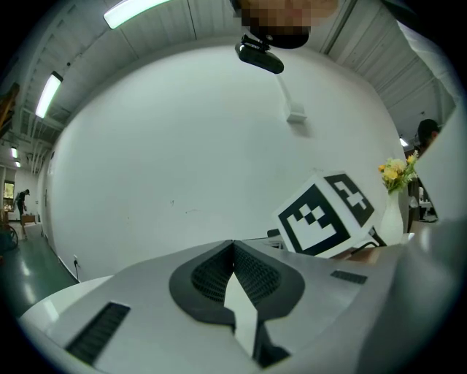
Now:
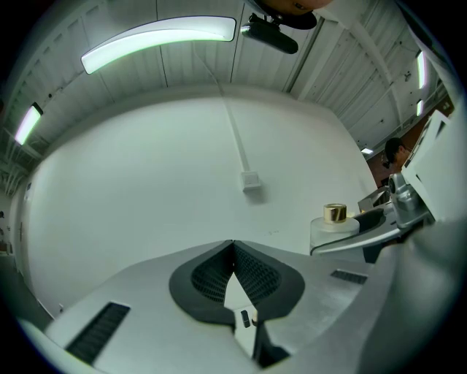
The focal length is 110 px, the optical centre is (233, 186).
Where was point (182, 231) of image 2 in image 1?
[220, 151]
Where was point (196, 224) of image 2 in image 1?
[237, 145]
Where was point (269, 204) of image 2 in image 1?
[316, 140]
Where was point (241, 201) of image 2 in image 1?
[288, 130]
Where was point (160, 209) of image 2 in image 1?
[197, 129]
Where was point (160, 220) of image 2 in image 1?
[196, 139]
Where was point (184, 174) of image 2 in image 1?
[226, 98]
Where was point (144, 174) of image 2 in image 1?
[181, 100]
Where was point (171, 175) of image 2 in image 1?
[211, 99]
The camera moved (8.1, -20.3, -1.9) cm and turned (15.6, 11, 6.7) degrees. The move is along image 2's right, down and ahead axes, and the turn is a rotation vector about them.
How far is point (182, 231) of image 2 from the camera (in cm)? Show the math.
Match in image 1: (220, 151)
Lens distortion: too large to triangulate
Depth by eye ≈ 42.6 cm
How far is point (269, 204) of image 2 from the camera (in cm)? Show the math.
Match in image 1: (316, 140)
Lens distortion: too large to triangulate
Depth by eye ≈ 52.7 cm
